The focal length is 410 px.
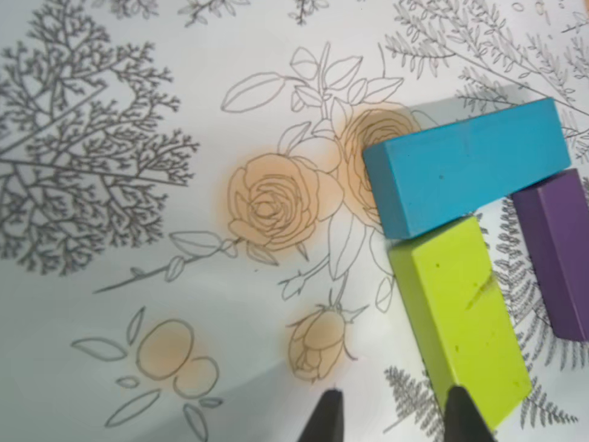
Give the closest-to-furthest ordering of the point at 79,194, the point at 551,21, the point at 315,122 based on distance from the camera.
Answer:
the point at 79,194 → the point at 315,122 → the point at 551,21

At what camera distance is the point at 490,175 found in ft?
0.43

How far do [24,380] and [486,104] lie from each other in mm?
160

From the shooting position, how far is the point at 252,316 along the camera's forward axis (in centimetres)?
11.7

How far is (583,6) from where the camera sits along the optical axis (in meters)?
0.18

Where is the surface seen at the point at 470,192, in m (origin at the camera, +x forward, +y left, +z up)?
(0.128, -0.060, 0.009)

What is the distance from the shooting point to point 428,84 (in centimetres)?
14.3

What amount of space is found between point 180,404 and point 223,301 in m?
0.02

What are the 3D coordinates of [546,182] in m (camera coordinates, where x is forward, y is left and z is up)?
(0.143, -0.099, 0.014)

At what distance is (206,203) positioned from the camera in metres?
0.12

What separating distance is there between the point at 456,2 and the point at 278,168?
10.2 cm

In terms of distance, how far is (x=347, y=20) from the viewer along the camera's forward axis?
13.3 centimetres

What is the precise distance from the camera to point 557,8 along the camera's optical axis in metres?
0.17

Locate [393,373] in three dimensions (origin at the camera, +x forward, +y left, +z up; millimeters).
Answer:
(130, -32, -45)

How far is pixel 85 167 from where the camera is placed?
10.7 cm

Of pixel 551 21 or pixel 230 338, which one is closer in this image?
pixel 230 338

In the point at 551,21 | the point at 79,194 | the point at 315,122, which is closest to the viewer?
the point at 79,194

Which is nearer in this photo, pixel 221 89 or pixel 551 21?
pixel 221 89

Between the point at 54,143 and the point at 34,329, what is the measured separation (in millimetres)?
38

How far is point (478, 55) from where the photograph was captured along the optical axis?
15.3cm

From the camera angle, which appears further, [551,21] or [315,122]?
[551,21]

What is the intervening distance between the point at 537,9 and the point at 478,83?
6.2 cm

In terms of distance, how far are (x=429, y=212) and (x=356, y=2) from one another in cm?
7.3
